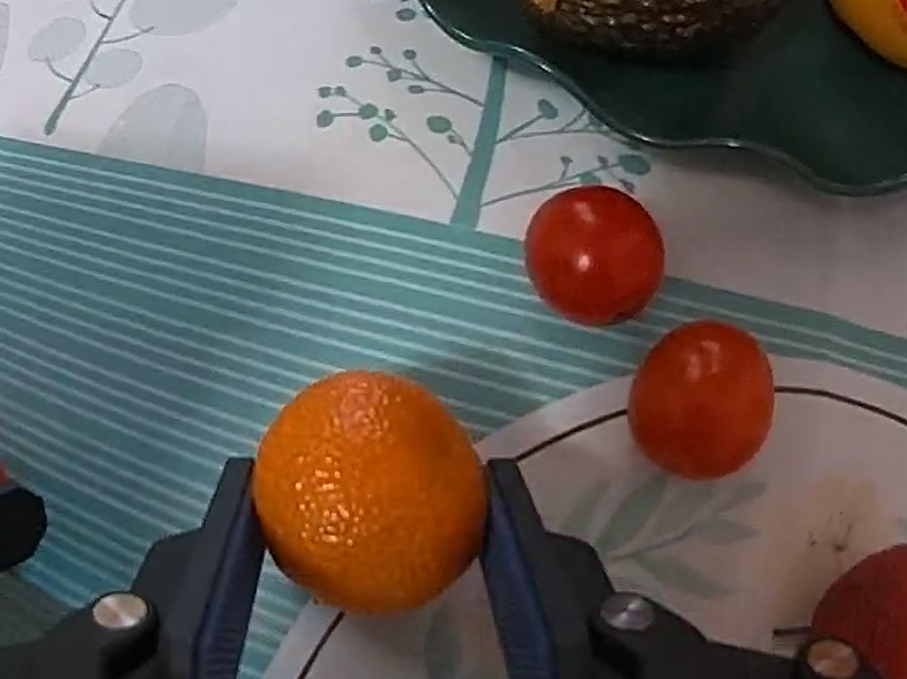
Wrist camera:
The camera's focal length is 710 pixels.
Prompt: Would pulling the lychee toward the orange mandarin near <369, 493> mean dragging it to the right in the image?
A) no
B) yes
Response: A

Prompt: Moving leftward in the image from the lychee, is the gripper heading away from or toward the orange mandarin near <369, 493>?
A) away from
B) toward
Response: B

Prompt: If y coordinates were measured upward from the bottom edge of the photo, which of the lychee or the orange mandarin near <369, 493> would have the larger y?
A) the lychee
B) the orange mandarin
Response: B

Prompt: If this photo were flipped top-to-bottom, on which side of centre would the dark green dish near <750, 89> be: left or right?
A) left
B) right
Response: B

